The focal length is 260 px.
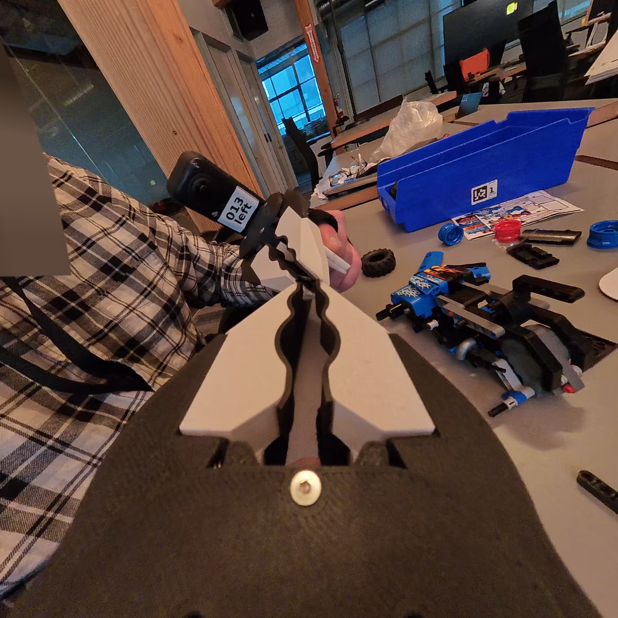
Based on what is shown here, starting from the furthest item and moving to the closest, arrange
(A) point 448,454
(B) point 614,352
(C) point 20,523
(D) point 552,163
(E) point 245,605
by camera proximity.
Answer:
(D) point 552,163 > (B) point 614,352 > (C) point 20,523 > (A) point 448,454 > (E) point 245,605

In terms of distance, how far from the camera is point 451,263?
1.246ft

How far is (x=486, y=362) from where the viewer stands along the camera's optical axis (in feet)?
0.696

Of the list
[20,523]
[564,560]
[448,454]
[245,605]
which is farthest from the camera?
[20,523]

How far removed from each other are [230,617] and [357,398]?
0.153ft

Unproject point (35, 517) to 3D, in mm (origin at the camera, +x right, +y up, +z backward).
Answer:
(-177, -135, -168)

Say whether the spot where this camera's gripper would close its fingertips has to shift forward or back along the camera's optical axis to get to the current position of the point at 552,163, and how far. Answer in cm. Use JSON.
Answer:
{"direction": "forward", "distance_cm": 26.8}

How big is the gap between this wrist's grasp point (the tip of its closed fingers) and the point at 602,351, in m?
0.251

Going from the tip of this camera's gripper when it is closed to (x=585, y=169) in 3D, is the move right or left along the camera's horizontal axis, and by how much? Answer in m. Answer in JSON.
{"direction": "right", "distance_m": 0.482}

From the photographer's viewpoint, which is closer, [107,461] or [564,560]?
[107,461]

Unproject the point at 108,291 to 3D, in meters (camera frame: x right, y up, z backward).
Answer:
(-0.217, 0.019, -0.281)

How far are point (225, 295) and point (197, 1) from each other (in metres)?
5.067

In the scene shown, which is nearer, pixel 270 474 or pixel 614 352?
pixel 270 474

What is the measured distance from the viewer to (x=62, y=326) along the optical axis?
0.763 ft

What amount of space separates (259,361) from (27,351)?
232 millimetres

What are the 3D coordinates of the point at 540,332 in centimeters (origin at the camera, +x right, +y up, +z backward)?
(16.1, -1.6, -18.0)

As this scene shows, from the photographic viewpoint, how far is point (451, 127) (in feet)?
3.362

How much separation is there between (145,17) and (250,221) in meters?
0.604

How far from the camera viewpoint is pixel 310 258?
16.8 centimetres

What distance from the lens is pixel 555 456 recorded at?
17.2 centimetres

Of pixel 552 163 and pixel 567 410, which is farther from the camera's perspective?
pixel 552 163

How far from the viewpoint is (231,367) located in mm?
81

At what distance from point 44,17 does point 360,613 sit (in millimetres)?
4351

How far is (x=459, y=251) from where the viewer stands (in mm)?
397

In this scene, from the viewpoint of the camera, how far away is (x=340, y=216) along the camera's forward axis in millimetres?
238

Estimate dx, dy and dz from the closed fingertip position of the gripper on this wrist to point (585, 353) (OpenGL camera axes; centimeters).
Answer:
(18.0, -4.4, -1.7)

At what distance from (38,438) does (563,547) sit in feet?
1.089
